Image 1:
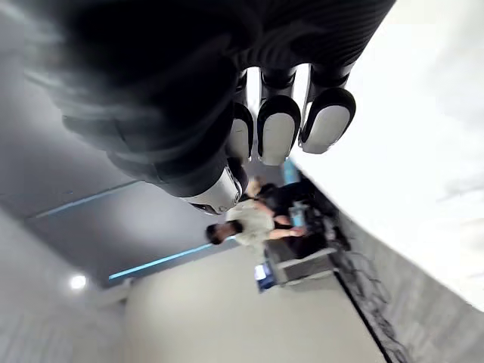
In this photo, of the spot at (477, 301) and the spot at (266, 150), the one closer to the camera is the spot at (266, 150).
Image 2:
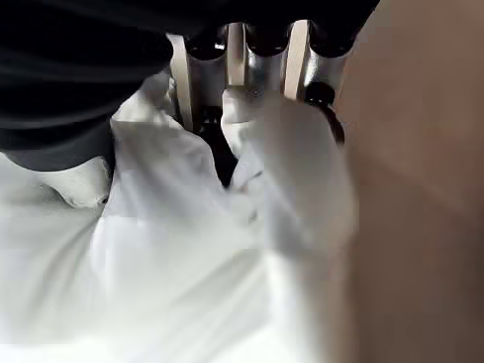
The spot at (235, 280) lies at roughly 10.0 cm from the camera.
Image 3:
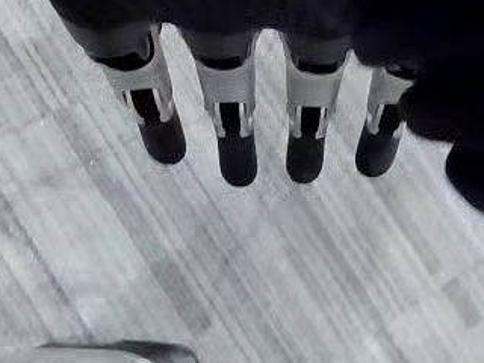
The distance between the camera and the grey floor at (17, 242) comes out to 56.0 cm.
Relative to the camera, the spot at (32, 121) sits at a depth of 59.6 cm.
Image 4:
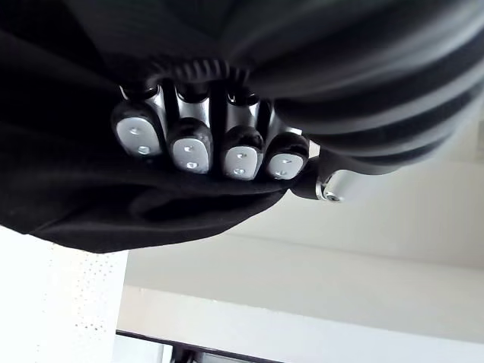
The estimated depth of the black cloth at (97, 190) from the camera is 9.5 cm.
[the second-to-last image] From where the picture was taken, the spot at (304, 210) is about 57.7 cm away.
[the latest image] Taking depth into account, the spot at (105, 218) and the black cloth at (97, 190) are 1.2 cm apart.
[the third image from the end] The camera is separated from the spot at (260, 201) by 8.8 cm.
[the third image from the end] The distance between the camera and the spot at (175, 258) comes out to 9.6 cm.
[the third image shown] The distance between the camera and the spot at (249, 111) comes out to 17.5 cm.
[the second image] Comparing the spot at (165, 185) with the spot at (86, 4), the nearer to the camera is the spot at (86, 4).
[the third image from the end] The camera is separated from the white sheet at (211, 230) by 9.7 cm.
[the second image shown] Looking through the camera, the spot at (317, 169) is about 8.7 cm away.
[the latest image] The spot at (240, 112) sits 8.3 cm from the camera.
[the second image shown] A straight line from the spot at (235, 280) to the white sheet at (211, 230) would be 1.9 cm long.
